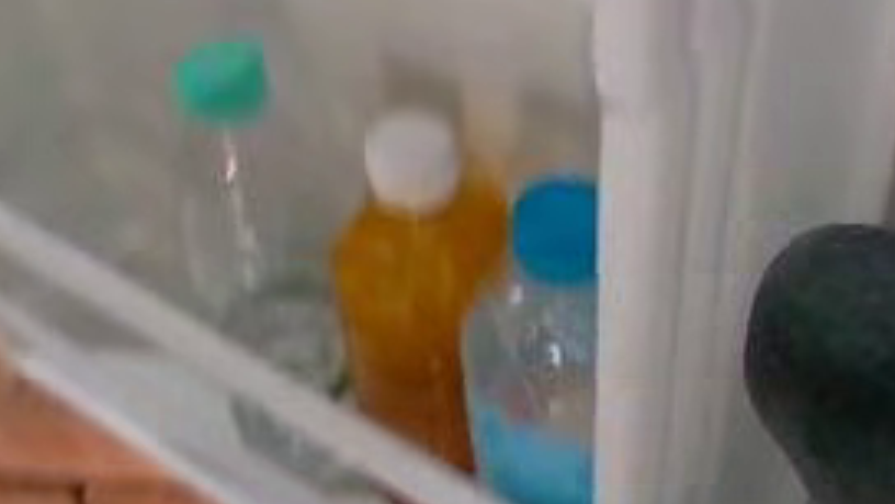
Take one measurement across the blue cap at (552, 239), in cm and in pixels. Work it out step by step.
Actual size: about 3.0 cm
Edges: (552, 179), (552, 284)
Size in pixels = 284 - 179 = 105 px
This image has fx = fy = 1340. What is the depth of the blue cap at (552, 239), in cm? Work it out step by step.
Distance = focal length * actual size / size in pixels = 1340 * 3.0 / 105 = 38.3 cm
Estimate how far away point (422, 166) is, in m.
0.420
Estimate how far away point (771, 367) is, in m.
0.102
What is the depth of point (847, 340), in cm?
9.0
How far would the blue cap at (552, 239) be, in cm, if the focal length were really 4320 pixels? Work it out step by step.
Distance = focal length * actual size / size in pixels = 4320 * 3.0 / 105 = 123.4 cm
